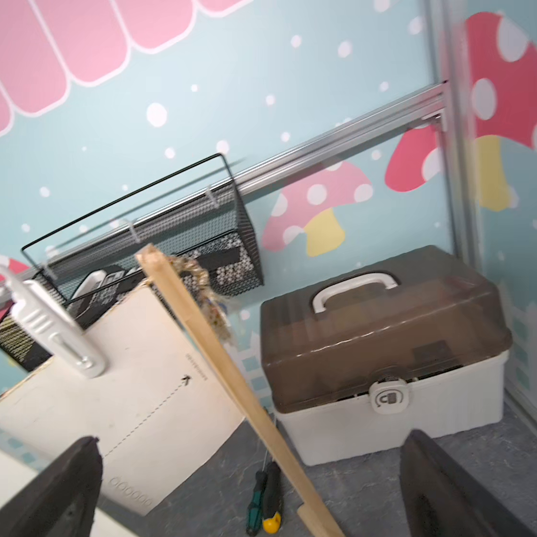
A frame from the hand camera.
> Could you work out how far sideways the hand needs to shift to line up with the storage box at (385, 343)?
right 18.3 cm
> What's the range from the camera to the storage box at (385, 343)?
~42.8 cm
